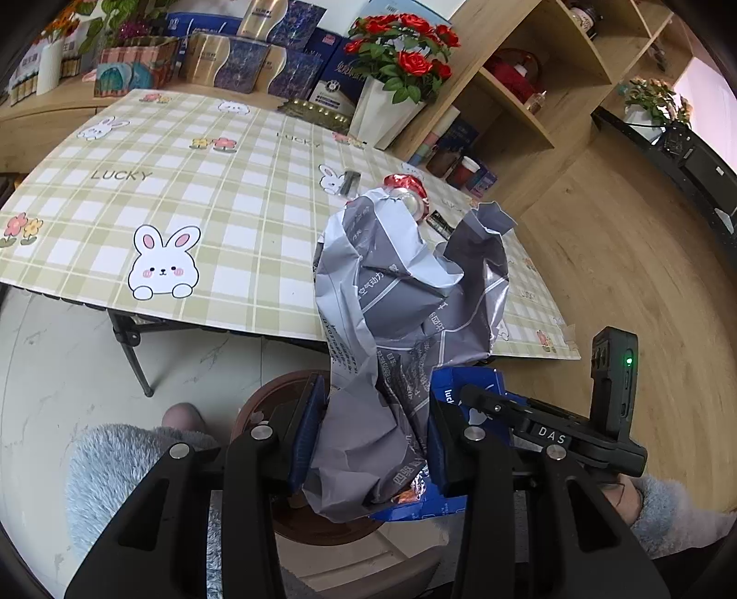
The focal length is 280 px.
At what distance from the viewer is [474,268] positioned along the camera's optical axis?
12.0 centimetres

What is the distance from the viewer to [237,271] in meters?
0.25

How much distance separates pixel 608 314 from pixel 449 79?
814mm

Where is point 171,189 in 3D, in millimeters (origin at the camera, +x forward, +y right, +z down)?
(260, -234, -141)

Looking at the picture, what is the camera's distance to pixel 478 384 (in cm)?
23.7

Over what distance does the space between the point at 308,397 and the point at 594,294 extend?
0.93 metres

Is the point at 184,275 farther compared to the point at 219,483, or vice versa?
the point at 184,275

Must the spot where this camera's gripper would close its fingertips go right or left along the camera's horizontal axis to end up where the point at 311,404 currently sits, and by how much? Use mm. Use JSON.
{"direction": "left", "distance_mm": 19}

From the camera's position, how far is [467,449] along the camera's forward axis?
2.76 inches

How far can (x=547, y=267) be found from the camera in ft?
2.72

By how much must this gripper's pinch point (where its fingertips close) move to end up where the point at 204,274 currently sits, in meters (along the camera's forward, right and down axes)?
(0.102, -0.150, -0.065)

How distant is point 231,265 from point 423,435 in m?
0.24

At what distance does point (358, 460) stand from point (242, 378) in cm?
66.9

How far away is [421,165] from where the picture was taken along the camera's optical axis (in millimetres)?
832

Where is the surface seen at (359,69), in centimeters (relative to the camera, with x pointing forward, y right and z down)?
(55.1, -1.7, -61.9)

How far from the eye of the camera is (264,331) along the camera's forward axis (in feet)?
0.77

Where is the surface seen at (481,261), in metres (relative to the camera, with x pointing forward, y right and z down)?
(0.118, 0.051, -0.020)

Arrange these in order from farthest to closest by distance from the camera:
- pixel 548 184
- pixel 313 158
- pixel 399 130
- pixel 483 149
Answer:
pixel 483 149
pixel 548 184
pixel 399 130
pixel 313 158

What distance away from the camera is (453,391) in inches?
9.32

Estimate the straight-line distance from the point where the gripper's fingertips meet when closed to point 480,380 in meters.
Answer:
0.15

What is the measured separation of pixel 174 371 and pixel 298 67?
0.90 meters

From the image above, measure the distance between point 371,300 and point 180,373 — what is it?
2.221 feet

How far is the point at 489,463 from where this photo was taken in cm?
6.1

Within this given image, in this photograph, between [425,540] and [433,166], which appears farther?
[433,166]

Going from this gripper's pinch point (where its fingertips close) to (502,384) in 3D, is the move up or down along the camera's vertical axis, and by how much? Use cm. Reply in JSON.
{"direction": "down", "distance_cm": 4.0}

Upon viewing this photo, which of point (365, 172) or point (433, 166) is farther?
point (433, 166)

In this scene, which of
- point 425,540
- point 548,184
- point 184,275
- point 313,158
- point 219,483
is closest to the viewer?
point 219,483
